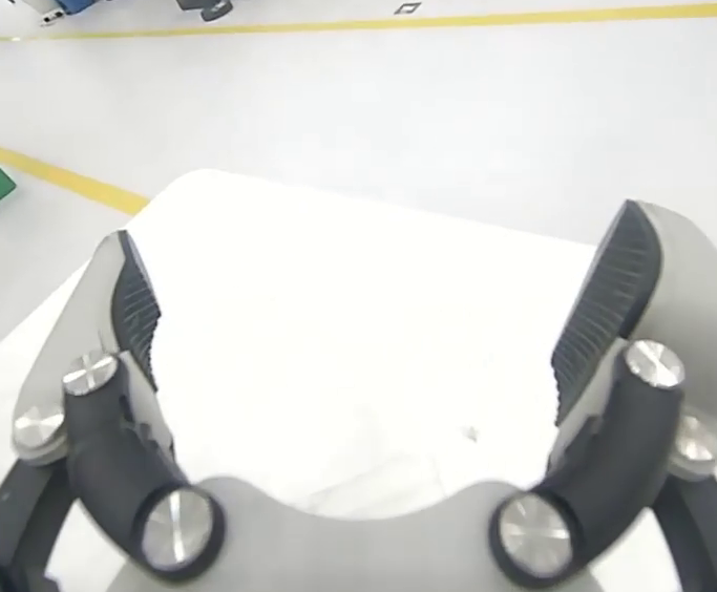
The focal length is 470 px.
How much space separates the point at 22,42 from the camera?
4.402m

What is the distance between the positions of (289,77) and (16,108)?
2346 millimetres

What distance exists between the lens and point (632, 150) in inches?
50.64

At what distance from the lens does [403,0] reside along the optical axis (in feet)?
7.634

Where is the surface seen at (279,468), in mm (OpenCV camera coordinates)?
(-57, 119, 373)

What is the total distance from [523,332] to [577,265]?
7.7cm

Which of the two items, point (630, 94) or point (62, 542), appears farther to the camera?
point (630, 94)

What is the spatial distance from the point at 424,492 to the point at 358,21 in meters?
2.599

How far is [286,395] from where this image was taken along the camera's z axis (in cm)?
40.6

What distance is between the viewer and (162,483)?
7.3 centimetres

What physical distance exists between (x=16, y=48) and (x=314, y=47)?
3.976 meters

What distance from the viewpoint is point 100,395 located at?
0.266ft

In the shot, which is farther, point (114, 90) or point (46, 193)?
point (114, 90)

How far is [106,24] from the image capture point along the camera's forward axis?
387.1 centimetres

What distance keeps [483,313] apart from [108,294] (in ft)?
1.094

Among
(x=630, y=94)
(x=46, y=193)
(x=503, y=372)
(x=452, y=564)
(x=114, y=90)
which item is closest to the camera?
(x=452, y=564)

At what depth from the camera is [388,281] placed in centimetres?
44.0

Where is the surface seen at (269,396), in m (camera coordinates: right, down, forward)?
(-0.074, 0.077, 0.412)

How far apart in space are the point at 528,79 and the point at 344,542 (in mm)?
1862

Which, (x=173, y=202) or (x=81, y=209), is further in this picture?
(x=81, y=209)

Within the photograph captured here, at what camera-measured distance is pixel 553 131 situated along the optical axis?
4.667 feet

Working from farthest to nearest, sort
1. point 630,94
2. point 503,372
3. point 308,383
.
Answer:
point 630,94 → point 308,383 → point 503,372

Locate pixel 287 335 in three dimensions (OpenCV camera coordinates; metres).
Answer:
(-0.065, 0.030, 0.442)
